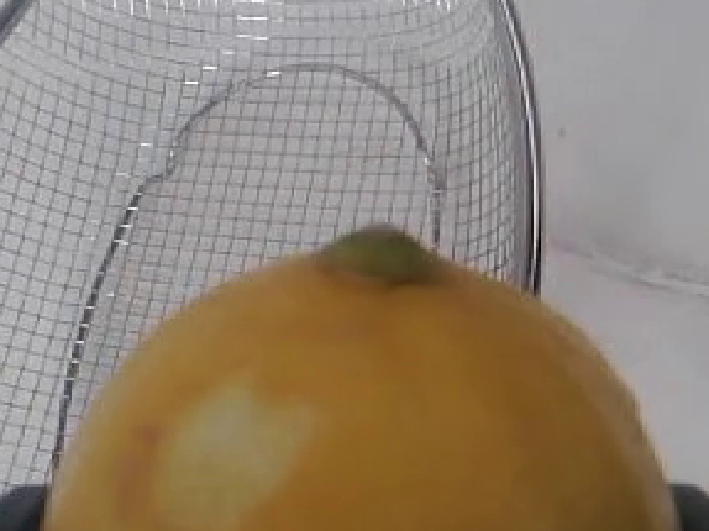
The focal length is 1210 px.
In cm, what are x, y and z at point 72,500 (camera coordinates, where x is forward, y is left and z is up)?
(9.6, 2.2, -1.8)

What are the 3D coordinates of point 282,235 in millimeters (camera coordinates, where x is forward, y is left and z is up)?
(420, 25, 10)

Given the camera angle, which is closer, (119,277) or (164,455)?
(164,455)

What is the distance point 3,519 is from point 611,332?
285 mm

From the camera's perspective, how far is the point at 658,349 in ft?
1.191

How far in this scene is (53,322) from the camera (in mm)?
439

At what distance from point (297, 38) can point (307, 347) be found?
361mm

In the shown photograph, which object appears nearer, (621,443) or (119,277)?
(621,443)

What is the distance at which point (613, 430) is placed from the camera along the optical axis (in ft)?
0.318

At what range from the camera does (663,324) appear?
1.198 ft

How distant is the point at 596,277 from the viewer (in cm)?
37.7

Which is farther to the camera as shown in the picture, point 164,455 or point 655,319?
point 655,319

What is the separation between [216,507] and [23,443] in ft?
1.166

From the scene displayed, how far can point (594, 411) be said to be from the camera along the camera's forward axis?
3.78 inches

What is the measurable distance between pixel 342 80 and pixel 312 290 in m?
0.343

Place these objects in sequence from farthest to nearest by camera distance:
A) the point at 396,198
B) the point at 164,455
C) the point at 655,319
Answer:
1. the point at 396,198
2. the point at 655,319
3. the point at 164,455

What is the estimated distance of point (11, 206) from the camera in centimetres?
44.4

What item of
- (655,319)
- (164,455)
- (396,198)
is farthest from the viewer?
(396,198)

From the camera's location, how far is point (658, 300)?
36.8 centimetres

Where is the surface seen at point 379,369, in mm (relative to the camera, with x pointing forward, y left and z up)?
(90, -2, -8)

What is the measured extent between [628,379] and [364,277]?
0.918ft

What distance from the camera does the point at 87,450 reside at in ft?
0.319

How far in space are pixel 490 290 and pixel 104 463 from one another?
34 millimetres
